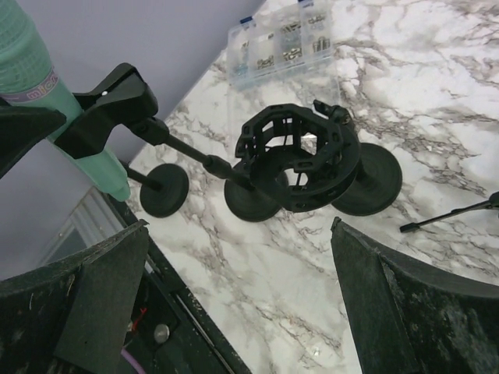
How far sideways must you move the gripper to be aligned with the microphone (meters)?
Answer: Best guess: 0.124 m left.
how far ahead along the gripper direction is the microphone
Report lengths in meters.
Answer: The microphone is 0.082 m ahead.
